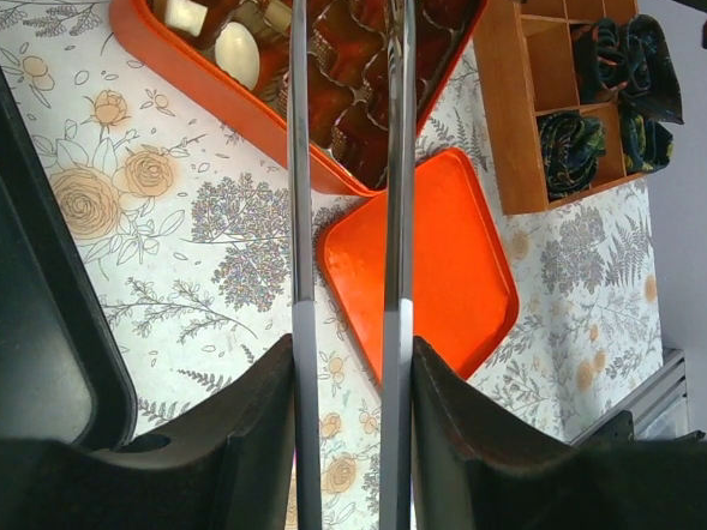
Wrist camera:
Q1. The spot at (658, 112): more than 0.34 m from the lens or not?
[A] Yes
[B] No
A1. [A] Yes

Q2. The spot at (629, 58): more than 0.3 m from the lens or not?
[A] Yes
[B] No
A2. [A] Yes

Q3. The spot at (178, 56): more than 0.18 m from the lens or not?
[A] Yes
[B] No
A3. [A] Yes

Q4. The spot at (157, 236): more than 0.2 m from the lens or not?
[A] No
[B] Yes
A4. [B] Yes

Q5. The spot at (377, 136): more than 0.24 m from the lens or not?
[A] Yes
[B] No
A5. [A] Yes

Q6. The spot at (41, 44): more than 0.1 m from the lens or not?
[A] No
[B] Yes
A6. [B] Yes

